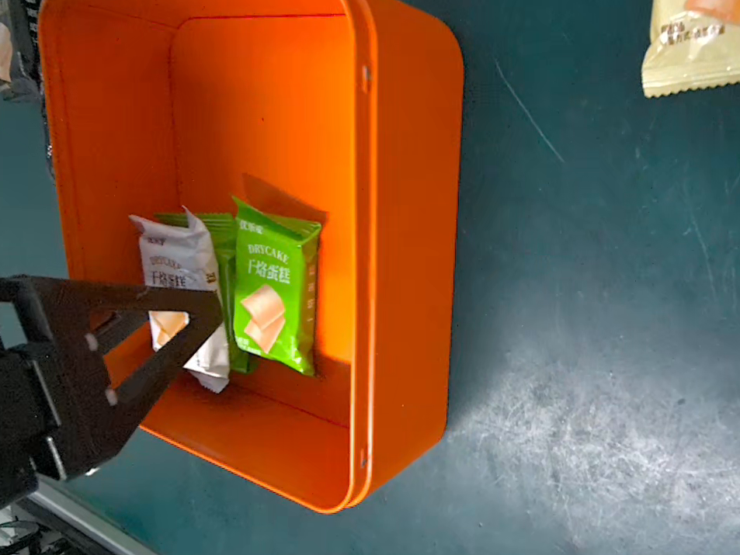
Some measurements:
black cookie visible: NO
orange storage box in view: YES
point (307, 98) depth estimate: 274 millimeters
